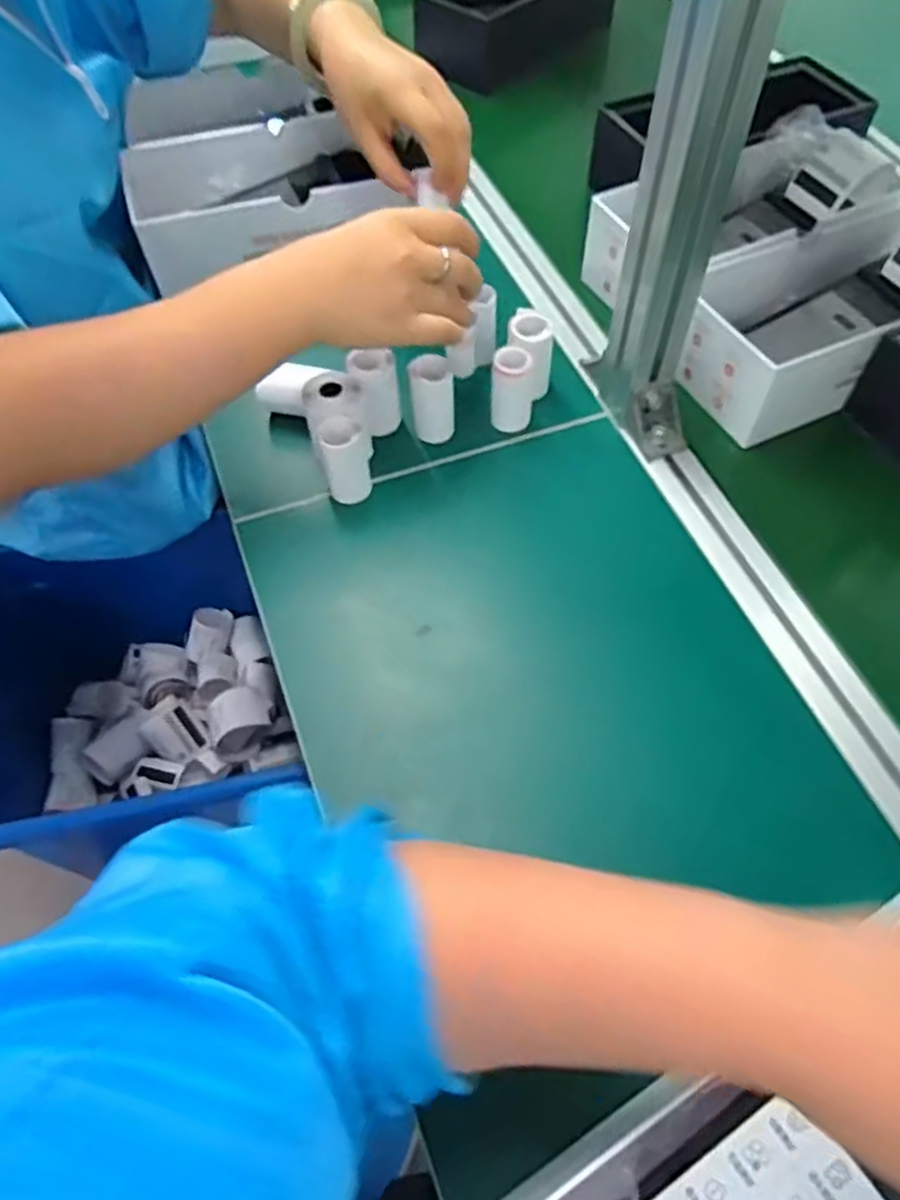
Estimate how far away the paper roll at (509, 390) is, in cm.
55.0
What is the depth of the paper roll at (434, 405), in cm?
54.0
